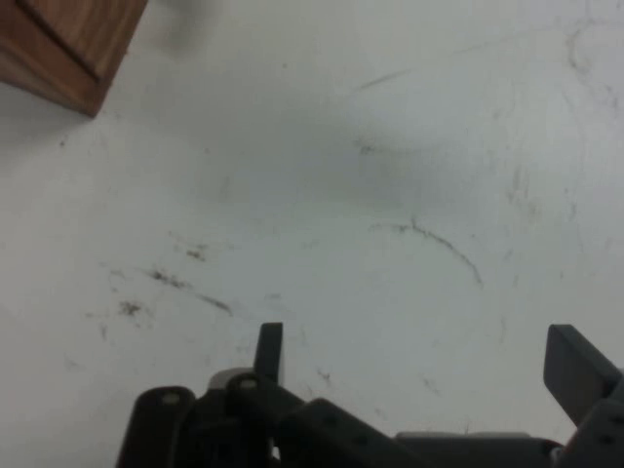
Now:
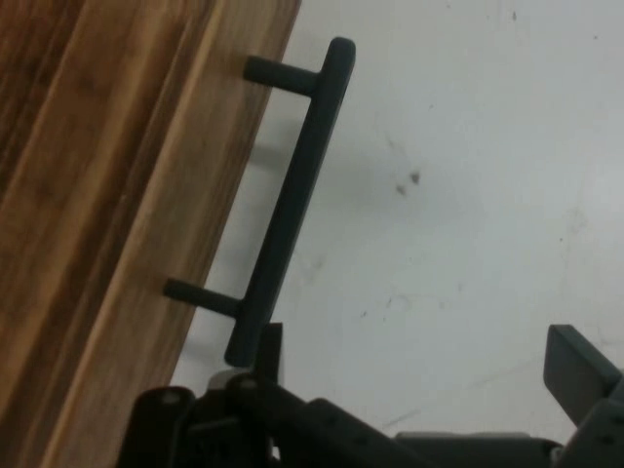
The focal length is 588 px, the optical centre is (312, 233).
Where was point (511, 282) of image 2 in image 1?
out of view
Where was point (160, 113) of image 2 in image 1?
out of view
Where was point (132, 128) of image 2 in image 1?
out of view
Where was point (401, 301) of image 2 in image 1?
out of view
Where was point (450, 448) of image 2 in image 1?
on the gripper
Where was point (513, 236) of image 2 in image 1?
out of view
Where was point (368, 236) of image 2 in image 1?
out of view
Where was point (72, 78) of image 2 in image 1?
out of view
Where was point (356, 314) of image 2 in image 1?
out of view
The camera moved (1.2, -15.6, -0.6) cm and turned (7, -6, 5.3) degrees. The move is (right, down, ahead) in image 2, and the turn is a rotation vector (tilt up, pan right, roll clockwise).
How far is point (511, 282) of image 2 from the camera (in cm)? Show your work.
Same point in image 1: out of view, so can't triangulate
Depth by eye ≈ 35.1 cm
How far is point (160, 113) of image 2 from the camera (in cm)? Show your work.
Same point in image 1: out of view, so can't triangulate
Depth by eye ≈ 24.8 cm
